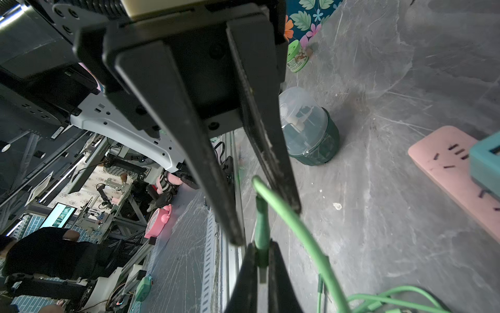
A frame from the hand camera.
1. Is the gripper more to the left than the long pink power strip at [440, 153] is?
yes
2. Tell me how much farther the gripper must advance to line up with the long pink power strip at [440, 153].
9.0cm
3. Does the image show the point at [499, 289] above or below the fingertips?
below
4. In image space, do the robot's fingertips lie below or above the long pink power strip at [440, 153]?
below
